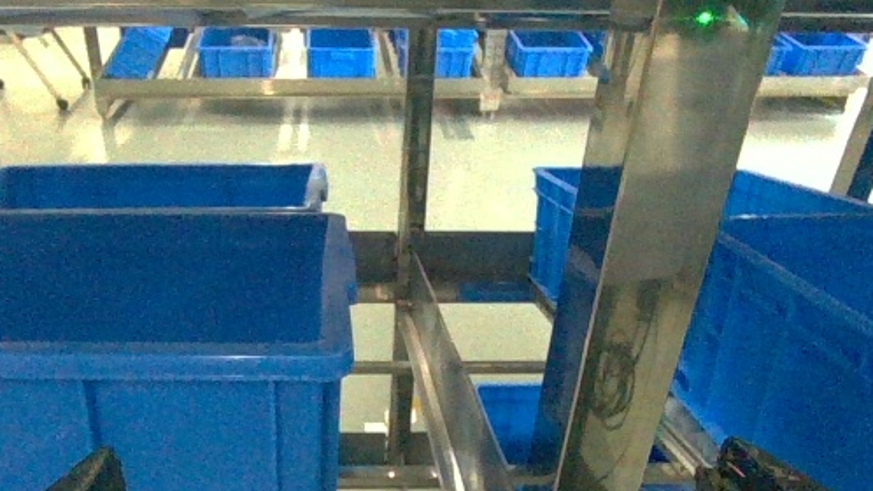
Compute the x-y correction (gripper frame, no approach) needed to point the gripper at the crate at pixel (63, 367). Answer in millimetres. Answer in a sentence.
To line the gripper up with the crate at pixel (63, 367) in its own frame, it should move 155 mm to the left and 140 mm down.
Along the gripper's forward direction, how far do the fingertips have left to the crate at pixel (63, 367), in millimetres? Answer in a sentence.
The forward distance from the fingertips along the approach axis to the crate at pixel (63, 367) is 212 mm.
